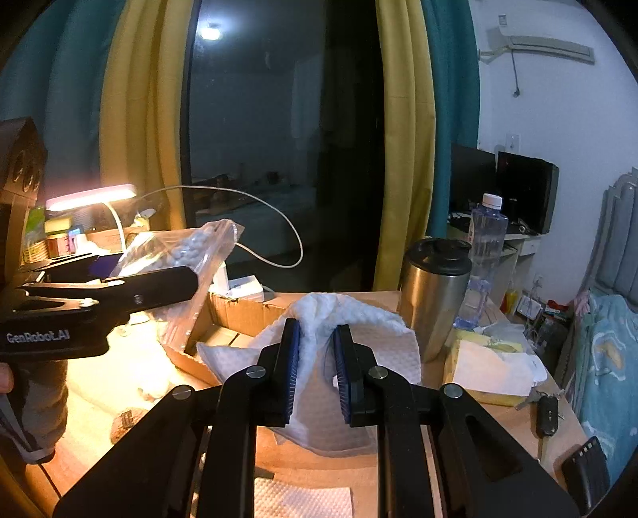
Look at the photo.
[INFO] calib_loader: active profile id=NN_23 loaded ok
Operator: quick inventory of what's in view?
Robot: desk, lit lamp, cardboard box, tumbler, plastic bottle, tissues, white cloth, curtains, monitors, car key, gripper arms
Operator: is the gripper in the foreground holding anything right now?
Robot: Yes, its two black fingers look to be gripping a crumpled white quilted cloth or paper towel.
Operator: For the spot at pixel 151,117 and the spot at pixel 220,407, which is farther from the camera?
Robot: the spot at pixel 151,117
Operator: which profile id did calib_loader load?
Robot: NN_23
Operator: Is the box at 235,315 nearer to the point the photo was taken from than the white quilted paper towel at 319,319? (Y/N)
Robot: N
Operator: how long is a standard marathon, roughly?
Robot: about 42.2 km
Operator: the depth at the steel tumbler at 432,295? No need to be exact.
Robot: 0.26 m
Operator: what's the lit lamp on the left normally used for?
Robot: It's used to light up a desk or work area.
